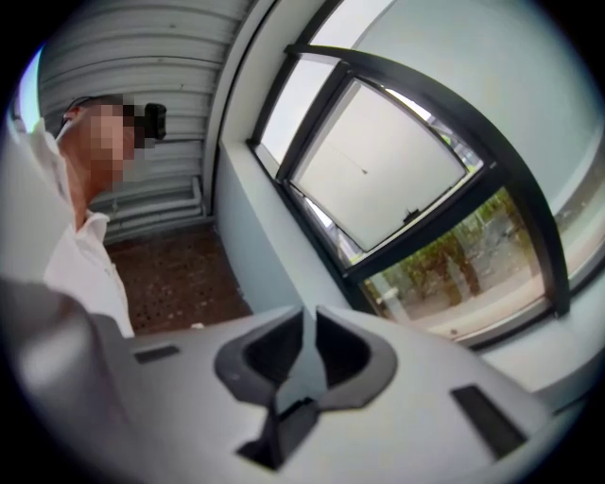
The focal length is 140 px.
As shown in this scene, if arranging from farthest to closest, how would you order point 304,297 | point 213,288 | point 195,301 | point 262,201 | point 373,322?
1. point 213,288
2. point 195,301
3. point 262,201
4. point 304,297
5. point 373,322

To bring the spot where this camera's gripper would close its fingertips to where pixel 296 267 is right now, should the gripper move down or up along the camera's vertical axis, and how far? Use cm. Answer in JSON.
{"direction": "down", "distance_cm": 10.3}

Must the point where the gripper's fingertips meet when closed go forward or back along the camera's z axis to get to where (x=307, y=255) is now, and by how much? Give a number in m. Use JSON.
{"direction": "forward", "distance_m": 0.698}

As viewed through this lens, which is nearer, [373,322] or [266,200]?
[373,322]

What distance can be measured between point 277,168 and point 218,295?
1.472 m

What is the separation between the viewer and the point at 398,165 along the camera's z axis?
65.8 cm

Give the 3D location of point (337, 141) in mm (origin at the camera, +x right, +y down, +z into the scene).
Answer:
(194, -591, 764)

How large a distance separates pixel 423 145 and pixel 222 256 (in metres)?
2.163

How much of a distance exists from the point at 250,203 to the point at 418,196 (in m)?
0.990

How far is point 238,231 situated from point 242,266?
0.358 meters

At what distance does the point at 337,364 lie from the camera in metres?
0.077

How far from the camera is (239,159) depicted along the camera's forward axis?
1.018 metres

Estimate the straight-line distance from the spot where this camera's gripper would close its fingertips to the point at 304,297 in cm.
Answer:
58.3

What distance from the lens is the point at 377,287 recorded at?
965mm

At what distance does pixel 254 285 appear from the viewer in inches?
43.13

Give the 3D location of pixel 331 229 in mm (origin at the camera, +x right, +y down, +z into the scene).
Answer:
(185, -60, 1001)

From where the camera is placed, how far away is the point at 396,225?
0.816 m

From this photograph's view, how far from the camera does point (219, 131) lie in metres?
1.066

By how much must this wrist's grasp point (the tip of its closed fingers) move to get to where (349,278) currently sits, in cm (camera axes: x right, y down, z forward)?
(25.3, 17.6, 65.3)

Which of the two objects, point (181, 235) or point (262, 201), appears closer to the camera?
point (262, 201)

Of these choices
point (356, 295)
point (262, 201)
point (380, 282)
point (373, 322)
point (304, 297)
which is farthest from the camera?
point (380, 282)

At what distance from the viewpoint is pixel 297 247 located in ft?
2.636

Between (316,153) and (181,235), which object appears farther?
(181,235)

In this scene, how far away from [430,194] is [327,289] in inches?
31.04

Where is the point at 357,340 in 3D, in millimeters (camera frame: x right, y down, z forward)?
(27, 53, 61)

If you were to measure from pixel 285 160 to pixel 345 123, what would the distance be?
1.440ft

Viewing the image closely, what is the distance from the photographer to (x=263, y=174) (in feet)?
3.466
